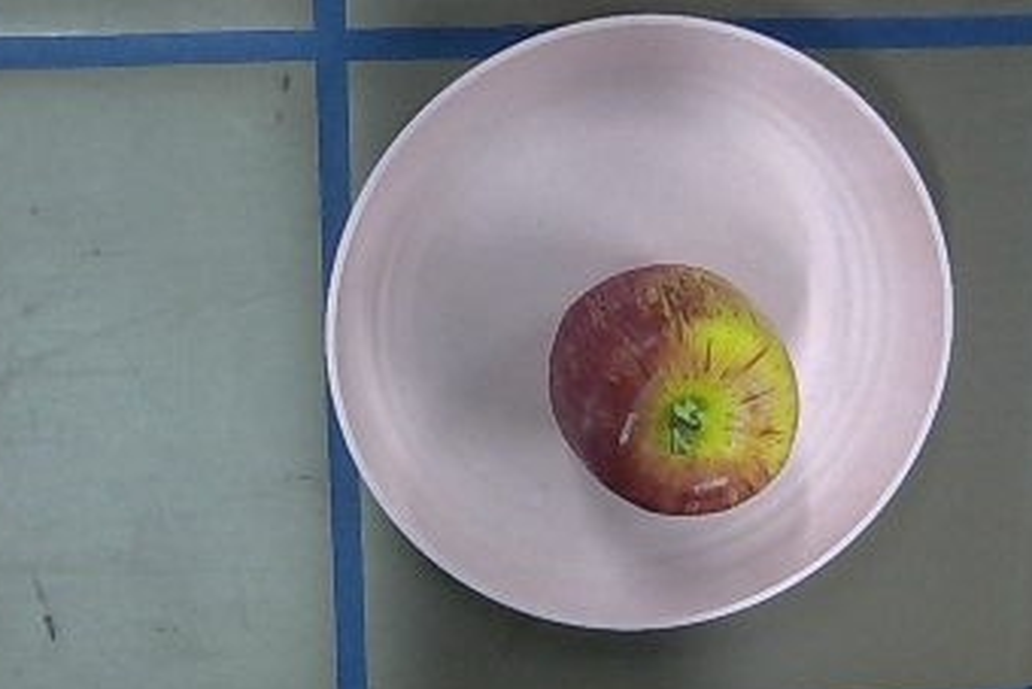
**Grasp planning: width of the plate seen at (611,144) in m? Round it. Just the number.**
0.20

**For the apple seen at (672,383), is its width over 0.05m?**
yes

